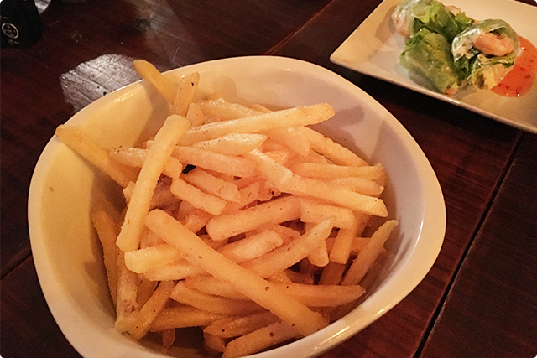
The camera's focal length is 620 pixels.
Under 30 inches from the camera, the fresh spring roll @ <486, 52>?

yes

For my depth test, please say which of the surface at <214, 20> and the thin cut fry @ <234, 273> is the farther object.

the surface at <214, 20>

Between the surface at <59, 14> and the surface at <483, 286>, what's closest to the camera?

the surface at <483, 286>

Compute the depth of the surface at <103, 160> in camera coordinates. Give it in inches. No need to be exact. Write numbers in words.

twelve inches

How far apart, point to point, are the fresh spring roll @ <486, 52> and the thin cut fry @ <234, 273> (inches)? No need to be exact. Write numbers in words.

ten inches

